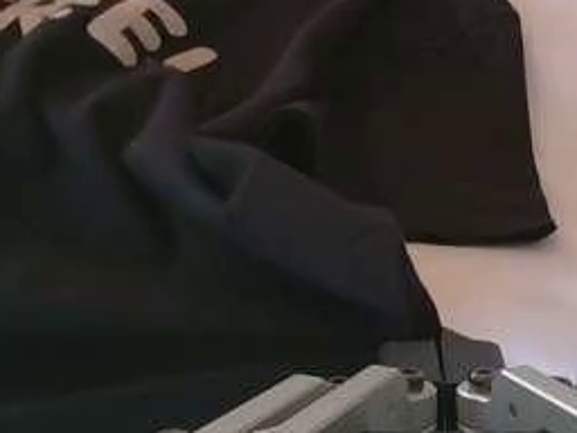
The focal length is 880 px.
Seen from the camera, pixel <161, 249> lies at a depth of 331 mm.
In this photo, of pixel <102, 348> and pixel <242, 19>, the more distant one is pixel <242, 19>.
The camera's distance to pixel <510, 289> comes out to 307 mm.
In camera coordinates, pixel <535, 271> has a depth of 315 mm.
The 3D distance between pixel <161, 249> and pixel <140, 57> comes to 143 mm.
The actual distance between pixel <262, 204> and pixel <102, 348> is close to 69 mm.
The vector from pixel <510, 289> to pixel <535, 271> has a length of 15 mm.
